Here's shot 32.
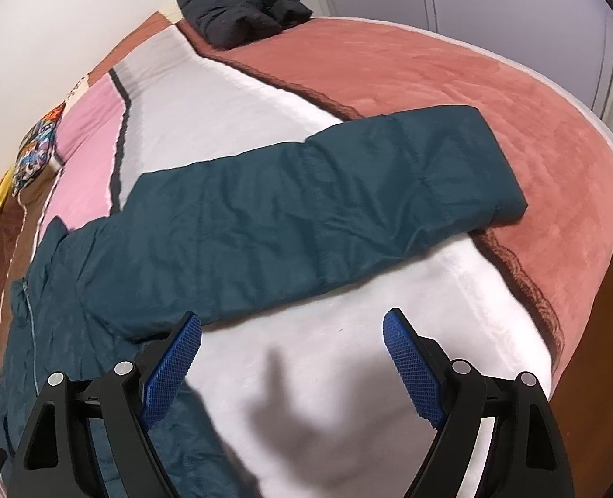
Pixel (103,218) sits 299 mm from the camera.
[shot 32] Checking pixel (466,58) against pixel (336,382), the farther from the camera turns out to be pixel (466,58).
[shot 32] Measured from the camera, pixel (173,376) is 77 mm away.
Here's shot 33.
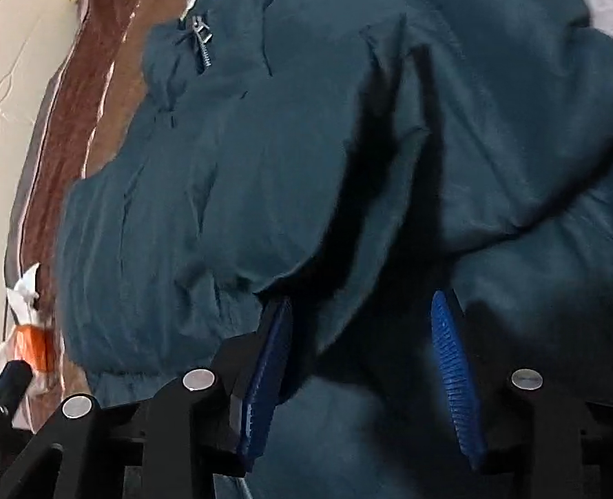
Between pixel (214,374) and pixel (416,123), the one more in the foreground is pixel (214,374).
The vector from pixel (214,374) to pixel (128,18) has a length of 975 mm.
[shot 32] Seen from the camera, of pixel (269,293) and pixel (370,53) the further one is pixel (370,53).
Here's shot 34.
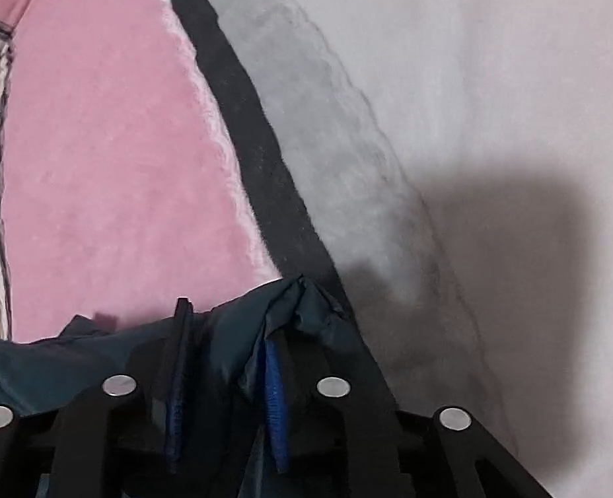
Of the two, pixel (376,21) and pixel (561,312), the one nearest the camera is pixel (561,312).
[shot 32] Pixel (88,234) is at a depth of 285 mm.
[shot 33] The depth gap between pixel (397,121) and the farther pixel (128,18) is 657 mm.
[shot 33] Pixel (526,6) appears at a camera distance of 118 mm.
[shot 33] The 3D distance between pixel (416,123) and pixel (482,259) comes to 56 mm.
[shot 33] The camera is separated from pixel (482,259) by 145 mm.
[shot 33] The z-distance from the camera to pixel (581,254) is 123 mm.
